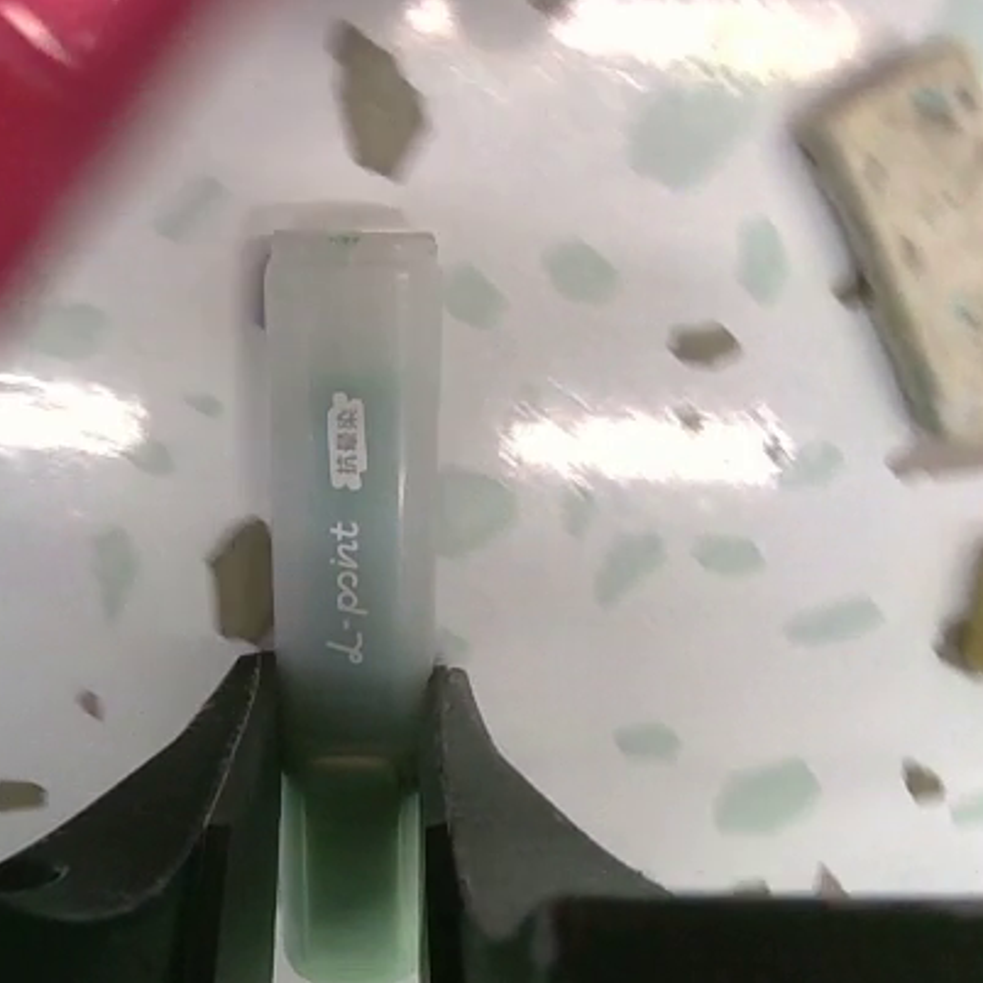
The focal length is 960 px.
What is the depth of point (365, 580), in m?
0.130
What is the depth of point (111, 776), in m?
0.155
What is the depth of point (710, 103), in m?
0.132
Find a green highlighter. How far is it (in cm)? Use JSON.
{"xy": [350, 292], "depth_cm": 11.8}
